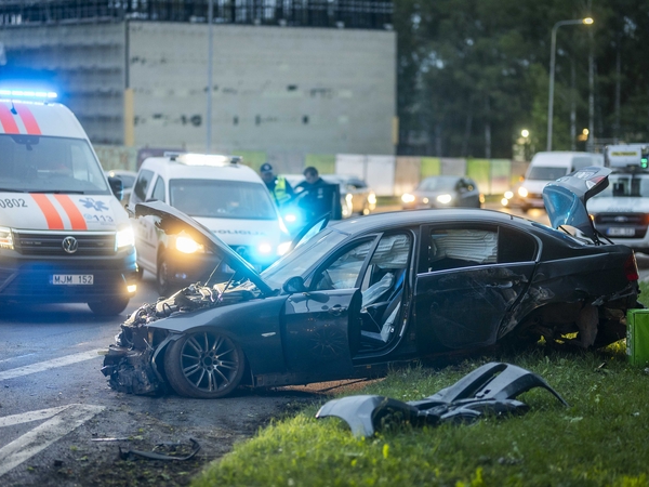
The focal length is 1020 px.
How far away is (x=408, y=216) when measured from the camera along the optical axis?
27.5 feet

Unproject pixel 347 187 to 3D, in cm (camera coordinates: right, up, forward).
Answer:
(80, 191, 3494)

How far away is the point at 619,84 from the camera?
6559 centimetres

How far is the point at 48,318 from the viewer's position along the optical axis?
39.7 feet

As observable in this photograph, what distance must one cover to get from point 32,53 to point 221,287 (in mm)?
58008

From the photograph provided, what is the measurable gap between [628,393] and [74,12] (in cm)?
5927

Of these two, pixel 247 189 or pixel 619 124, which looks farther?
pixel 619 124

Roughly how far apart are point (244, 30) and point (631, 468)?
5787 centimetres

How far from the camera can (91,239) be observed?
11.7m

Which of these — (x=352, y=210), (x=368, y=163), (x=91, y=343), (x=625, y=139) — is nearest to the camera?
(x=91, y=343)

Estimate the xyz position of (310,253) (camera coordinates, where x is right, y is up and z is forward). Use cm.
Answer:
(-11, -9, 844)

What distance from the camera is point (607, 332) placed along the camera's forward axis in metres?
8.80

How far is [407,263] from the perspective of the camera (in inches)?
320

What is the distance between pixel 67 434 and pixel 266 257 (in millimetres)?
7541

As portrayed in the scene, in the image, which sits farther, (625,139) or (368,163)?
(625,139)

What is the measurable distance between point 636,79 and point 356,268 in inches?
2540

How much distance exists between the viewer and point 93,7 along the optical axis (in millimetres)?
61009

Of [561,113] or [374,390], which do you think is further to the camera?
[561,113]

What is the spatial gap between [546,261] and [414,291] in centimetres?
125

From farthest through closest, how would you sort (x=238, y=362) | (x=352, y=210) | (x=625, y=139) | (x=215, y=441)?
(x=625, y=139) → (x=352, y=210) → (x=238, y=362) → (x=215, y=441)

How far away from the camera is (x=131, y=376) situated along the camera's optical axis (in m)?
7.78

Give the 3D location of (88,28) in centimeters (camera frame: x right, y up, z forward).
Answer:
(-1402, 1274, 6038)

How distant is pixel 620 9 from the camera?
64.7 metres
